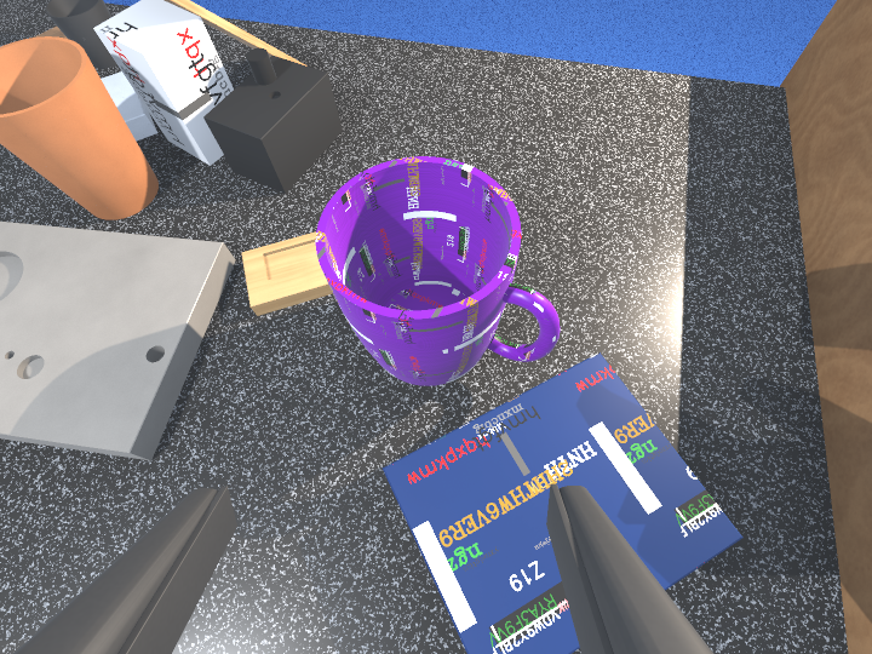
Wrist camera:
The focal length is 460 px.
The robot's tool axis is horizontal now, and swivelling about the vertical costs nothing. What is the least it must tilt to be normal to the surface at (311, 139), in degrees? 0 degrees
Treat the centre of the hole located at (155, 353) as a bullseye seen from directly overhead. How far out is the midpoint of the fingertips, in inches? 8.0in
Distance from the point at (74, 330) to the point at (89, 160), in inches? 4.6in
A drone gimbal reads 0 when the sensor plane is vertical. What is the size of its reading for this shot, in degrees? 62 degrees
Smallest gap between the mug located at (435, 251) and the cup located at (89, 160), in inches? 7.7in
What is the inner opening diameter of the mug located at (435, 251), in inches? 3.5in
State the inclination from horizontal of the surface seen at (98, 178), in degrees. 83 degrees
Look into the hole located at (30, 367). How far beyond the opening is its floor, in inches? 0.2in
